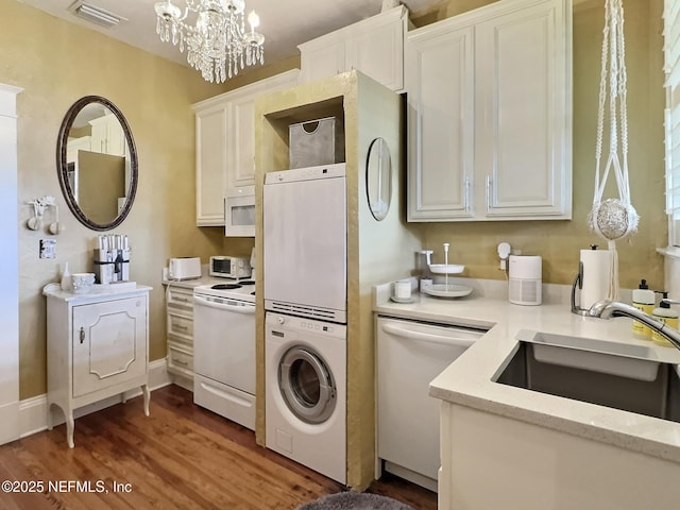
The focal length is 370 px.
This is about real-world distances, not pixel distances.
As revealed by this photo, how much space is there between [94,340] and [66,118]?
162cm

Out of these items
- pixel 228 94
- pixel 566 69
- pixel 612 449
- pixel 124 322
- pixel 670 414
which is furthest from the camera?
pixel 228 94

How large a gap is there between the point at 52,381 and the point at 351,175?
8.18ft

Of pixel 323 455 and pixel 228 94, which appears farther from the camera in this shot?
pixel 228 94

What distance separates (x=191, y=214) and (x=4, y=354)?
1727 mm

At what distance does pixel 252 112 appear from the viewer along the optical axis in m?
3.07

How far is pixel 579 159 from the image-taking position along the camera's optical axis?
2004mm

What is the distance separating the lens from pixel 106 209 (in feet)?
9.66

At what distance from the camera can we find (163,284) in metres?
3.31

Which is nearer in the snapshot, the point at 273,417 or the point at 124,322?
the point at 273,417

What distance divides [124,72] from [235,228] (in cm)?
155

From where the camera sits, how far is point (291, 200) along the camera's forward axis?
214 centimetres

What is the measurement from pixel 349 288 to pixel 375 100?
103 cm

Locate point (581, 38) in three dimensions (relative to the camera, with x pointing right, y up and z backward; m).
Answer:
(1.30, 1.16, -2.00)

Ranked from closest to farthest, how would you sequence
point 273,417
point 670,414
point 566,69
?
1. point 670,414
2. point 566,69
3. point 273,417

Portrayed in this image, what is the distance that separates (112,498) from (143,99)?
2.91 meters

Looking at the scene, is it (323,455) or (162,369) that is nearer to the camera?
(323,455)

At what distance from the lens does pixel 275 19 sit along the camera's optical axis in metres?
2.71

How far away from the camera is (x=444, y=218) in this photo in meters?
2.18

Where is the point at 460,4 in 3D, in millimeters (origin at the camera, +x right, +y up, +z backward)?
(773, 1604, -2383)

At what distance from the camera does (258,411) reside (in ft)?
7.66

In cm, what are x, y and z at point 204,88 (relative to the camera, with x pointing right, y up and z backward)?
(-132, 162, -363)

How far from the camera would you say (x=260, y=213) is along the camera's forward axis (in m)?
2.31
